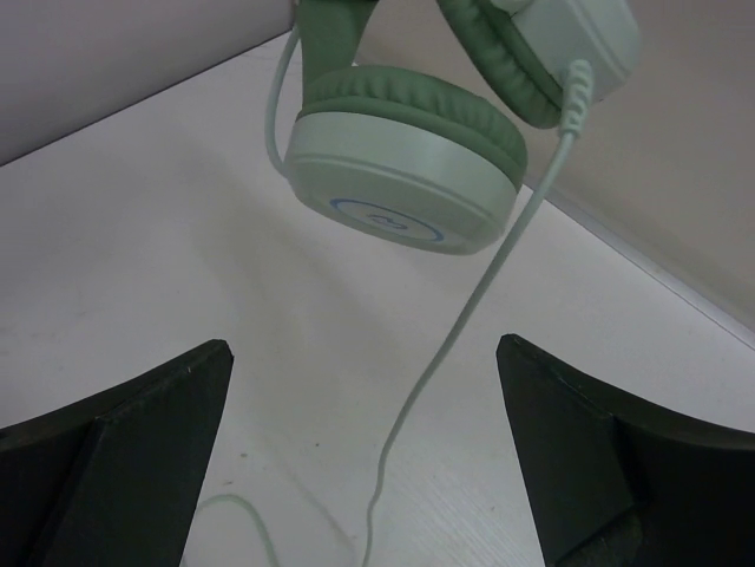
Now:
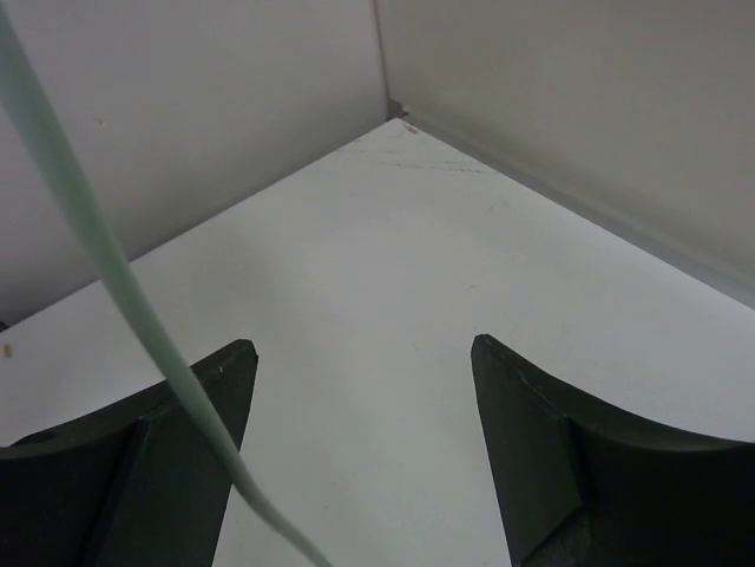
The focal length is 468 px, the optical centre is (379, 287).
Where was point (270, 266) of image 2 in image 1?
[183, 172]
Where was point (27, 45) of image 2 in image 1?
out of view
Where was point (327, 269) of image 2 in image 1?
[241, 178]
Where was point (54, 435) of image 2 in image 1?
on the gripper
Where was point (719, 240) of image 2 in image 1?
[565, 172]
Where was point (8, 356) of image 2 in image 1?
out of view
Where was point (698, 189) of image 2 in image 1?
[556, 129]
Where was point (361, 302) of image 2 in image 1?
[276, 210]
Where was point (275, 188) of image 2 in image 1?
[179, 90]
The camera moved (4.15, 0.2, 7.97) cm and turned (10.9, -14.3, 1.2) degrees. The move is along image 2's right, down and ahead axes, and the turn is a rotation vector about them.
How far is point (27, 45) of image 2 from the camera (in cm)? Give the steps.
Same point in image 1: out of view, so can't triangulate
Depth by eye ≈ 54.0 cm
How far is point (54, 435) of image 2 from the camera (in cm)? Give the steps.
Same point in image 1: it moves with the camera, so can't triangulate
Depth by eye ≈ 7.7 cm
